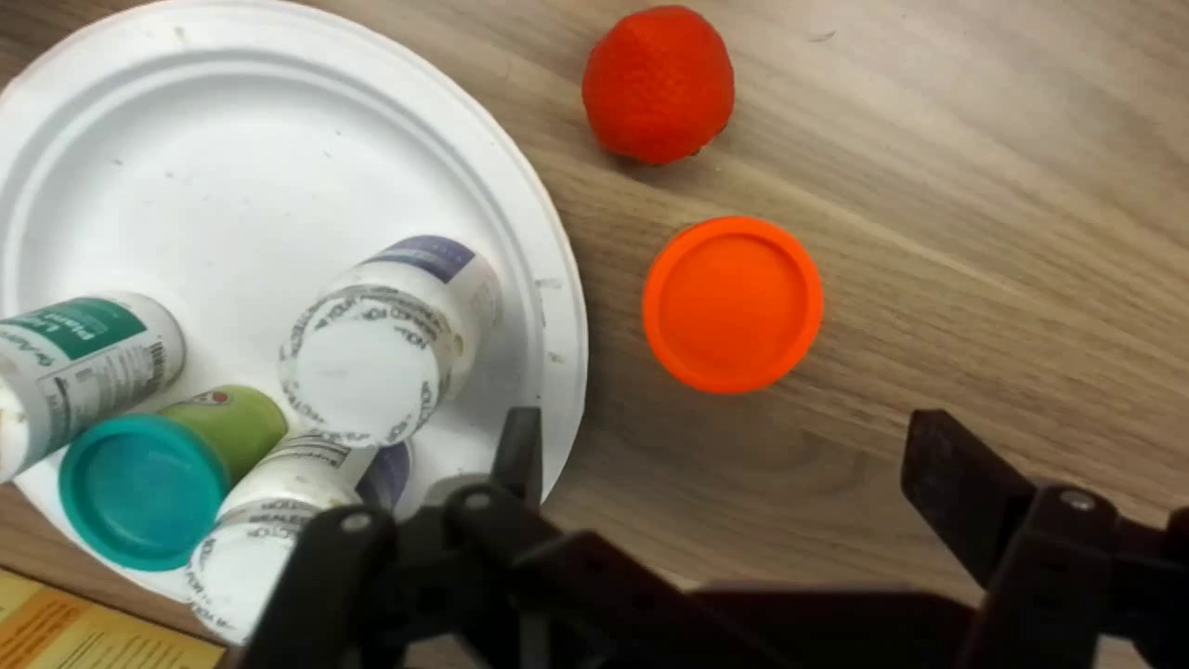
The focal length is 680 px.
A curtain drawn across the picture starting from the left side would cover which first, the orange lid at (732, 286) or the green label at (84, 323)?
the green label
In a horizontally flipped copy of this photo, is the purple label at (427, 252) to the right or left of the green label at (84, 323)?
left
Seen by the camera, which item is not farther left, the orange lid at (732, 286) or the teal lid at (142, 477)?
the orange lid
Should a centred tool travel towards or away from the right side of the frame to grab the teal lid at (142, 477)?
away from
